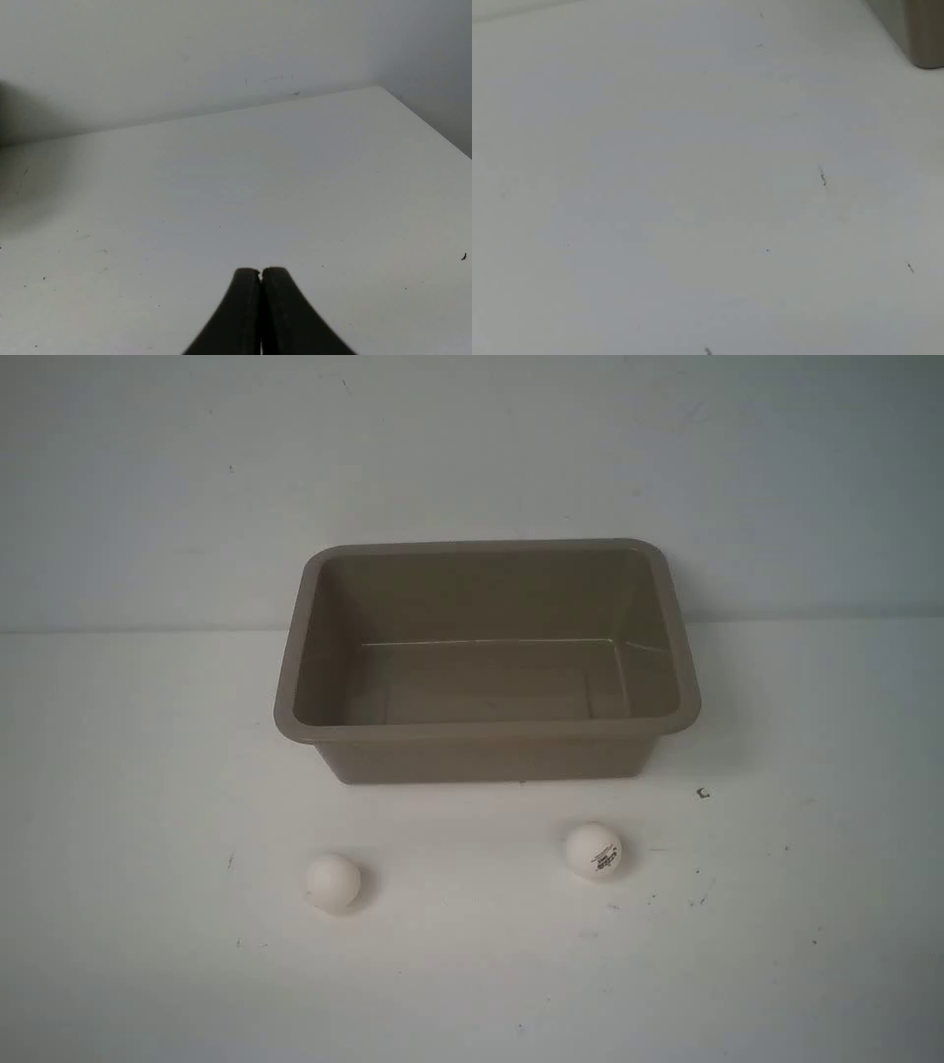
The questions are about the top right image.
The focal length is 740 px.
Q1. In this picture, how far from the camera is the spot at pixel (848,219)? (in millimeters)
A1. approximately 334 millimeters

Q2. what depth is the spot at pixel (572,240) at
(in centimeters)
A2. approximately 34.7 centimeters

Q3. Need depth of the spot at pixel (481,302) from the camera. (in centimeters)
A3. approximately 32.3 centimeters

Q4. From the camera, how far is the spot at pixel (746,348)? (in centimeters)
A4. approximately 28.5 centimeters

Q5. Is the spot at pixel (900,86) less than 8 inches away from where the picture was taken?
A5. no

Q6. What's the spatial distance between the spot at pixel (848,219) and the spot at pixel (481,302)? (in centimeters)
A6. approximately 16.8 centimeters

